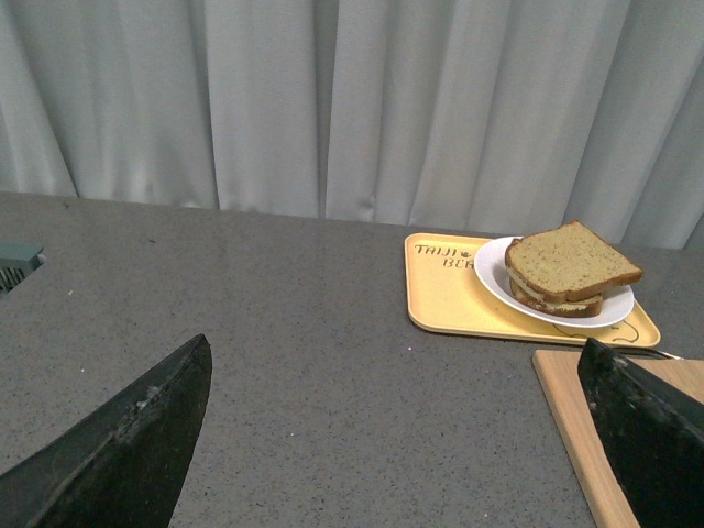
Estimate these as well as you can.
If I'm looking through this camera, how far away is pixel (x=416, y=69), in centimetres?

62.2cm

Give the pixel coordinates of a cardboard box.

not found

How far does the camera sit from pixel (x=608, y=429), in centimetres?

8.8cm

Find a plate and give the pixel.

(x=492, y=272)

